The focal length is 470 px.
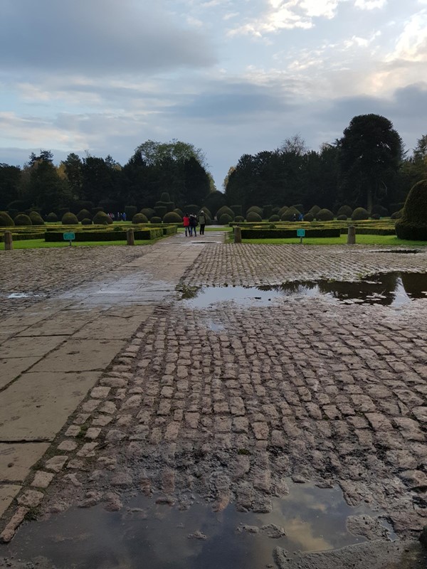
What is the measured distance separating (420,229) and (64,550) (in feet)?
66.3

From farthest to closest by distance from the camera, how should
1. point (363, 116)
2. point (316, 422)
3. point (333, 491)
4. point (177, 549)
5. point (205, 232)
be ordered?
point (363, 116)
point (205, 232)
point (316, 422)
point (333, 491)
point (177, 549)

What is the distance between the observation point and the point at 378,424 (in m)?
3.10

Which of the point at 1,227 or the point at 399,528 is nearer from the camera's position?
the point at 399,528

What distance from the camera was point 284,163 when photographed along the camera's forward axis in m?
69.2

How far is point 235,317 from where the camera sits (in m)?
6.39

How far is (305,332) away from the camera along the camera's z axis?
5.50 m

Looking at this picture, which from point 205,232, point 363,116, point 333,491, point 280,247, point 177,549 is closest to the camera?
point 177,549

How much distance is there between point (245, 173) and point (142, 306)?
212 ft

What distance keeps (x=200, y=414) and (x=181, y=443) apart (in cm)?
43

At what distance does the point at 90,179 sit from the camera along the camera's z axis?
68.4 m

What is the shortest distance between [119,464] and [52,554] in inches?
27.8

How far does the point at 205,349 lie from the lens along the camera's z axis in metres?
4.89

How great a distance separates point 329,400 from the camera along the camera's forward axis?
3.49 metres

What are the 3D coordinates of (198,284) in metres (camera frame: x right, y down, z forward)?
(-0.30, 0.01, 9.52)

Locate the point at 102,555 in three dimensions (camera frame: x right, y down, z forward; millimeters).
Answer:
(-475, 1166, 2004)

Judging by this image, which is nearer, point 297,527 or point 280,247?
point 297,527

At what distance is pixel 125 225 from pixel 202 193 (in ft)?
99.8

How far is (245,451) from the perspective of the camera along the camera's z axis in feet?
9.21

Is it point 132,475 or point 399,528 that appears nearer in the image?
point 399,528

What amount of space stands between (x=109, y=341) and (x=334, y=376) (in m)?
2.49

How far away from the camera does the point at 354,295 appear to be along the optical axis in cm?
799

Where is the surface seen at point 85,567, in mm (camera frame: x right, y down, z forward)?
(-531, 1172, 1930)
